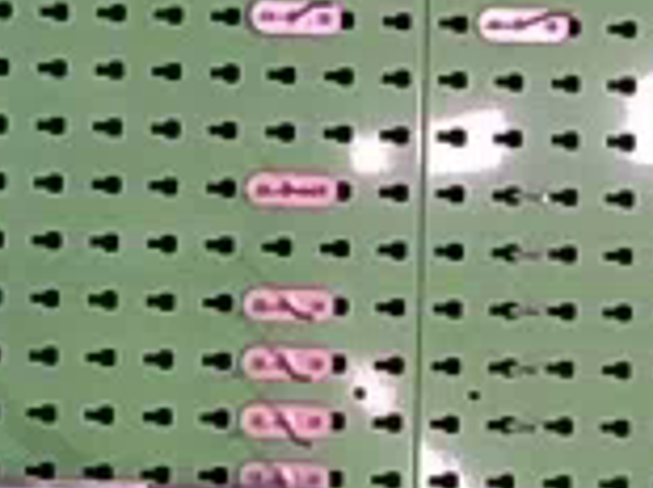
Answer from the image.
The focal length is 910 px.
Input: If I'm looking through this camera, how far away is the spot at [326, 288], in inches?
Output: 31.5 in.
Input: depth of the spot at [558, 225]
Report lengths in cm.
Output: 83.4 cm.
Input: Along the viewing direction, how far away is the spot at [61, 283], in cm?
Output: 75.7 cm.
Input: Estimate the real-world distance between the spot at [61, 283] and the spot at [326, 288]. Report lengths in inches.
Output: 8.9 in.
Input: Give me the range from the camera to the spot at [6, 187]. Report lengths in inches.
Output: 30.0 in.
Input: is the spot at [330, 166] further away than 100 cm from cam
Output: No.
